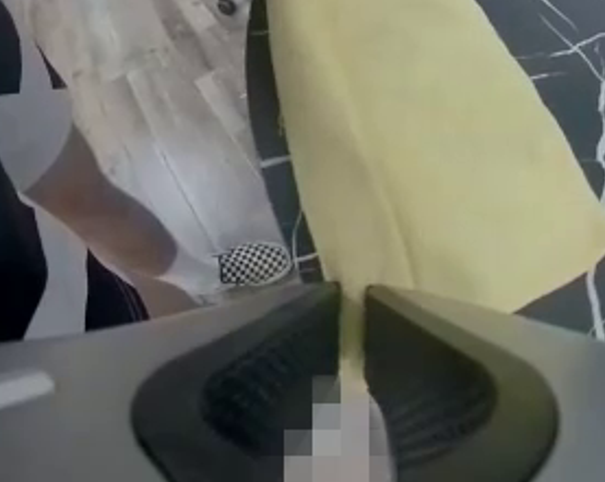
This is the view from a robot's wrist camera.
Along the viewing direction, how far away is the towel at (407, 99)? I need it in m.
=> 0.145
What distance separates the surface at (256, 260) from the camera? I need it in m.
=> 0.832
Does the camera see the surface at (217, 114) at a greater distance than the surface at (409, 151)?
=> yes
Is the surface at (601, 378) more remote from the camera than the surface at (285, 1)?
=> no
